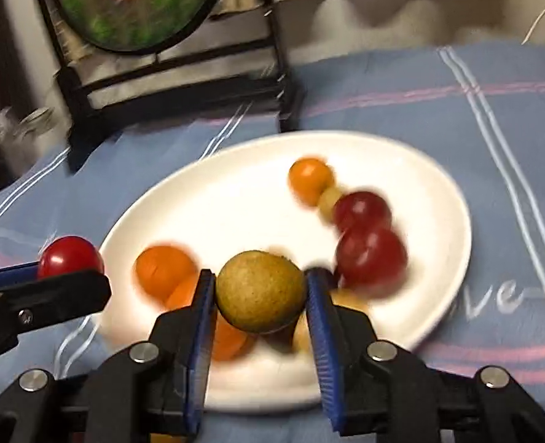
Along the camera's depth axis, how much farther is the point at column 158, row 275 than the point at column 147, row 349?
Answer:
Looks like 14.5 cm.
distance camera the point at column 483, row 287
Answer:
It's about 19.3 cm away.
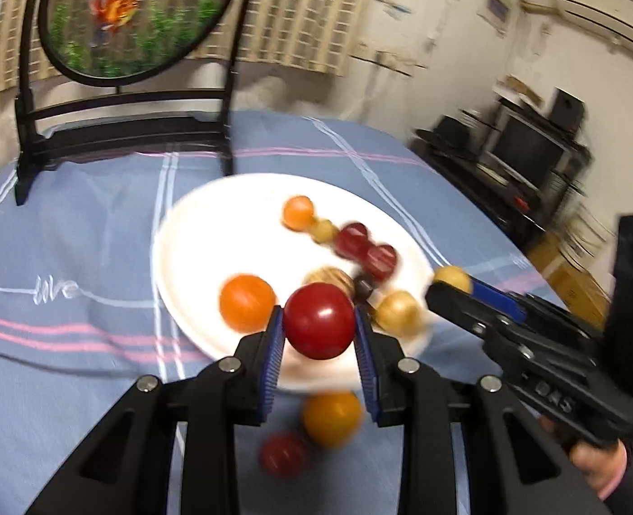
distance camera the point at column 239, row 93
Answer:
It's about 90.2 cm away.
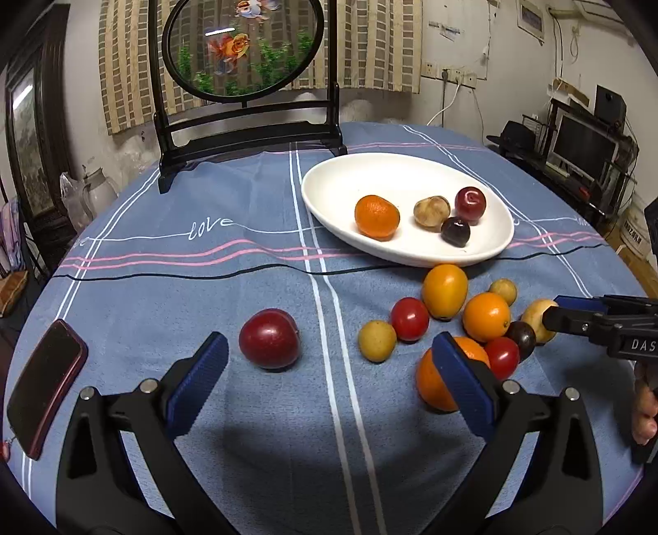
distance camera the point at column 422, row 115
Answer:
It's about 103.3 cm away.
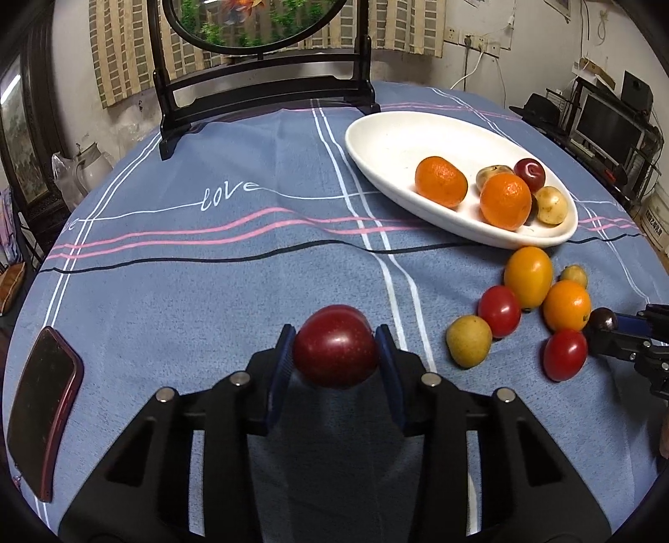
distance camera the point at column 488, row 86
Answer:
It's about 87.3 cm away.
